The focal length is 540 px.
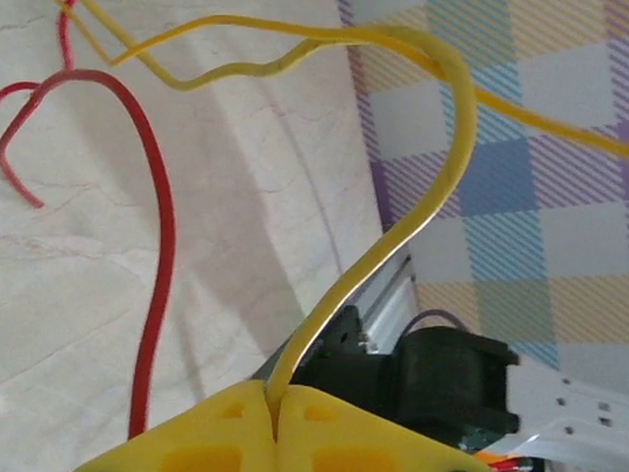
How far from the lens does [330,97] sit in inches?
21.46

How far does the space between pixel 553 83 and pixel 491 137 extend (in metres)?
0.085

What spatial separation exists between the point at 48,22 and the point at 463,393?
0.334m

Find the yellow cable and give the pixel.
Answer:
[467,116]

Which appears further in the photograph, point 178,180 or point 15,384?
point 178,180

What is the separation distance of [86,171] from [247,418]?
0.222 metres

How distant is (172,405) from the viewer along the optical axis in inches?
12.12

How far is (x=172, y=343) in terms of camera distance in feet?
1.026

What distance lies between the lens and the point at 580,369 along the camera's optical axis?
70.0cm

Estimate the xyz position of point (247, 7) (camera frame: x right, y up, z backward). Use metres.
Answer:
(-0.053, 0.181, -0.414)

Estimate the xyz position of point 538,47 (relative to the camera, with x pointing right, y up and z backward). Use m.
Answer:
(0.244, 0.207, -0.595)

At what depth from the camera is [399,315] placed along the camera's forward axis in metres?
0.670

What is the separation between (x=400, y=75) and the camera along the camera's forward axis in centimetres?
66.2

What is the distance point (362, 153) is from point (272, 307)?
0.262m

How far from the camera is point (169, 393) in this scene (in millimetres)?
307

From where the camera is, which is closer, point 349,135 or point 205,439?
point 205,439

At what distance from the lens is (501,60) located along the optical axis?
0.614 m

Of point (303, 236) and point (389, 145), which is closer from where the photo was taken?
point (303, 236)
